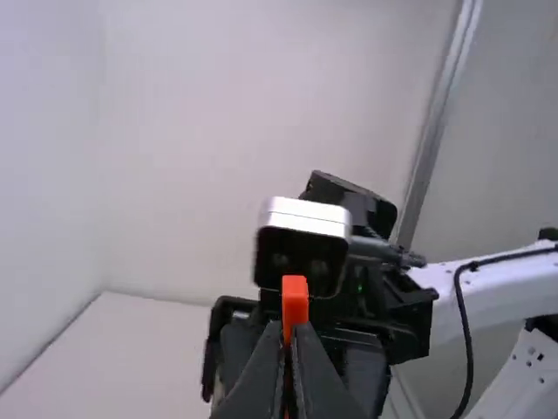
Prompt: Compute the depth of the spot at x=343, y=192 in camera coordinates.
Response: 9.1 in, roughly.

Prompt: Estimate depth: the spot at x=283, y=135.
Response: 32.9 in from the camera.

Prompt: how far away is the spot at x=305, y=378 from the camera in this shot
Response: 2.4 in.

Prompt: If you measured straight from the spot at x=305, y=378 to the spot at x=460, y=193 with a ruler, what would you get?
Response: roughly 36.1 in

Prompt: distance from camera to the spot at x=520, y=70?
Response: Its depth is about 30.4 in.

